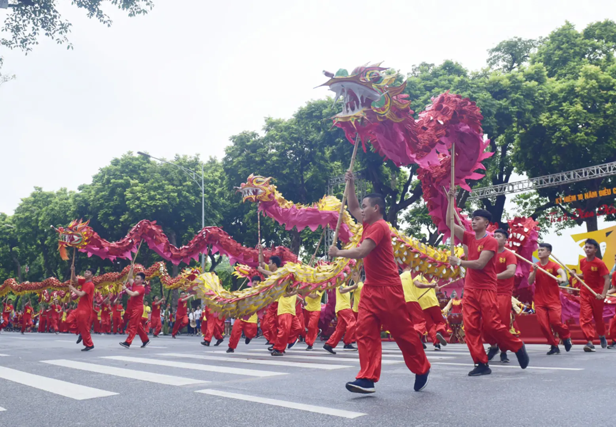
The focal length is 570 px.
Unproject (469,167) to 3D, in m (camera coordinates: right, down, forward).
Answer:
(2.66, -0.76, 9.36)

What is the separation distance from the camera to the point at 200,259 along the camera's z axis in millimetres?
32000

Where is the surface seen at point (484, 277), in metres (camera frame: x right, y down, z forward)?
(2.02, 0.73, 6.49)

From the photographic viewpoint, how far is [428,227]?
28172 mm

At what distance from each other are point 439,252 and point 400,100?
9.17ft

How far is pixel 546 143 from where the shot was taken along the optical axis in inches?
846

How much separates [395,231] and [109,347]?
781 cm

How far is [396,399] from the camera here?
183 inches

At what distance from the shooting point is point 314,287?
8.16 m

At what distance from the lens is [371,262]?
5.15 m

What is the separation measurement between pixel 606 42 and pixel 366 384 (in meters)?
23.8

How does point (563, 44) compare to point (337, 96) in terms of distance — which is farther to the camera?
point (563, 44)

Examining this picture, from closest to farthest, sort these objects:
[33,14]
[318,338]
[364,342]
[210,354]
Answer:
[364,342] → [210,354] → [33,14] → [318,338]

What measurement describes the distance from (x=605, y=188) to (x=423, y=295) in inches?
553

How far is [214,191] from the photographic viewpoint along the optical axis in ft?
100

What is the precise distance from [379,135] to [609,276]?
4922 millimetres

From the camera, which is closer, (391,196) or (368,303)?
(368,303)

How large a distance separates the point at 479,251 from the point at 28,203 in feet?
122

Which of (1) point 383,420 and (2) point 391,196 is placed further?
(2) point 391,196

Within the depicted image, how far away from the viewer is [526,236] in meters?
10.7

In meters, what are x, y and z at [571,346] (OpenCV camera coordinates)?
(5.25, 2.65, 11.32)

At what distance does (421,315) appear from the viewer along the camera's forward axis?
10.8 meters

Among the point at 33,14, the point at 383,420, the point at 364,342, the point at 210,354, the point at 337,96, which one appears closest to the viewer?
the point at 383,420
